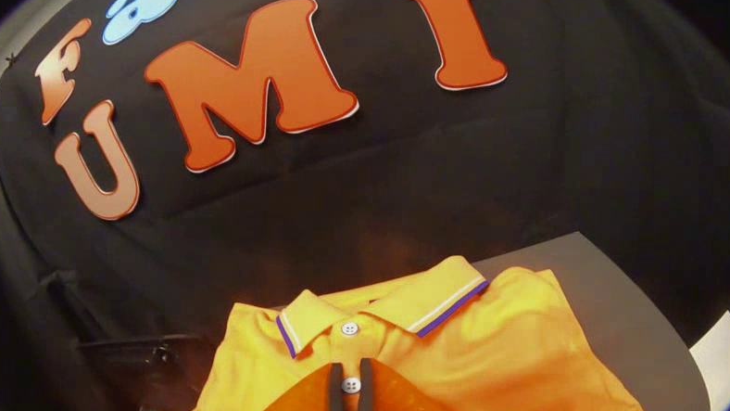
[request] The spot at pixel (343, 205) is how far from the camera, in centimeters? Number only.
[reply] 61.9
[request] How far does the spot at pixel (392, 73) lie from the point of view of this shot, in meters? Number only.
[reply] 0.517
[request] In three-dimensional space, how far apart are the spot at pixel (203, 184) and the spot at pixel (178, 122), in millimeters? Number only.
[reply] 166
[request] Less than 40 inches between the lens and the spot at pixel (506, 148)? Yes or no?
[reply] Yes
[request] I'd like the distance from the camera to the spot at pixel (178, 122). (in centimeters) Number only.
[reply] 50.8
